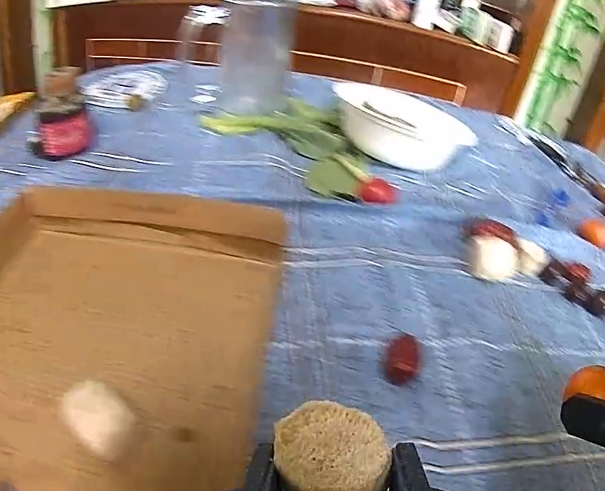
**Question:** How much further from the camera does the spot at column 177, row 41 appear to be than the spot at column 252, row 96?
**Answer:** It's 51.9 cm farther away.

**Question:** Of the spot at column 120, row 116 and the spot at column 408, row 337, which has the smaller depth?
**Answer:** That would be the spot at column 408, row 337.

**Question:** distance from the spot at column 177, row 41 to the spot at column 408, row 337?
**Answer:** That's roughly 100.3 cm.

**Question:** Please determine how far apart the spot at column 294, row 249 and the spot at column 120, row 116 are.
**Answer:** I get 31.3 cm.

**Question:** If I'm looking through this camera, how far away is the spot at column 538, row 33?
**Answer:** The spot at column 538, row 33 sits about 84.6 cm away.

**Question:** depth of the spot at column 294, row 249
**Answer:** About 31.6 cm.

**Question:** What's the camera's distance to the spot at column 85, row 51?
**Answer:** Somewhere near 106.3 cm.

